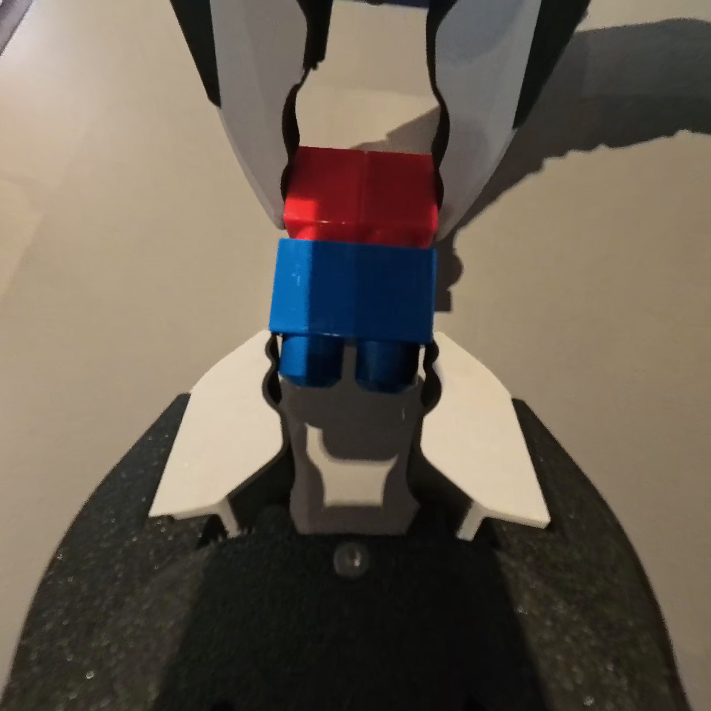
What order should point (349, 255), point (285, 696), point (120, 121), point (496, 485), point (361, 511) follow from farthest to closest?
point (120, 121)
point (361, 511)
point (349, 255)
point (496, 485)
point (285, 696)

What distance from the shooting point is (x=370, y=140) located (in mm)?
224

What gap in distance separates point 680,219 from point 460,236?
0.158 m

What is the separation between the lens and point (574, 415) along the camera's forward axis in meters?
0.179

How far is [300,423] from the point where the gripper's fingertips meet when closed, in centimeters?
6.8

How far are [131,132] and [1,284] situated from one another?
13.9 centimetres

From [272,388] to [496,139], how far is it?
115 mm

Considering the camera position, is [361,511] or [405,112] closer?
[361,511]

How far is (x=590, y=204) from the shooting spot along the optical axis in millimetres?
213

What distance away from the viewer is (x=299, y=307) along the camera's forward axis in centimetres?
11.6

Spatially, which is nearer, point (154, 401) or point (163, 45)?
point (154, 401)

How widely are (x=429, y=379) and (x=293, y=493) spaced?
11.3 cm

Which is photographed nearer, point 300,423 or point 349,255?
point 349,255

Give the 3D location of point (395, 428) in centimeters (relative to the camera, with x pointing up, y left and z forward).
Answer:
(-4.3, -2.4, 17.6)

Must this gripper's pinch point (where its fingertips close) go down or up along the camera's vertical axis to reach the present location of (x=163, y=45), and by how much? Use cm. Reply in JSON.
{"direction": "up", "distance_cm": 24.2}

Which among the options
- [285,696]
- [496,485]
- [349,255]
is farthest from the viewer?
[349,255]

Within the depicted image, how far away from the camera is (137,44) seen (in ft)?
0.794

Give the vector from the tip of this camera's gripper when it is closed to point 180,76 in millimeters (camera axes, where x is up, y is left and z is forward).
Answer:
(211, 137, 92)

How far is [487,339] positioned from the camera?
0.190 meters

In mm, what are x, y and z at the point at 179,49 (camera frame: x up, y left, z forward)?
(248, 143, 242)

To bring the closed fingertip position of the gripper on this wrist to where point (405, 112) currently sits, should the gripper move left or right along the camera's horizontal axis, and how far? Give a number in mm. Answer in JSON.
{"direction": "right", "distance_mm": 39}

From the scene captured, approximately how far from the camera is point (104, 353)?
184 mm

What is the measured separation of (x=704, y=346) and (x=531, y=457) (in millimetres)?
217

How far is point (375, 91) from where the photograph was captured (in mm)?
235

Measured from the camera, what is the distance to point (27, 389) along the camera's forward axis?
178 millimetres

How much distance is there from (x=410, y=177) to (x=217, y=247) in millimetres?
139

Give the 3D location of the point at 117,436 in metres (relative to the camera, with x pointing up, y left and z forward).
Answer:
(-0.047, 0.138, 0.173)
